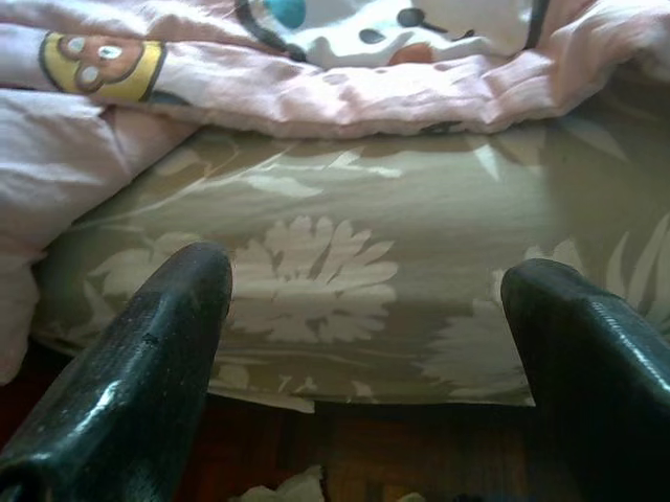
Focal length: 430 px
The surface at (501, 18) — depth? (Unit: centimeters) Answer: Around 23.7 cm.
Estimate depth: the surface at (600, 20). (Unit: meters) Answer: Approximately 0.187 m.
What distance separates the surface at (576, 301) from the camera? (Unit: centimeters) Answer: Roughly 7.2 cm.
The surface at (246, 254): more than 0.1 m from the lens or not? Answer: Yep.
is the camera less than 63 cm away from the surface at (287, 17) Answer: Yep.
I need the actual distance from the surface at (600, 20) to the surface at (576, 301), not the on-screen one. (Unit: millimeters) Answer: 178 mm or so.
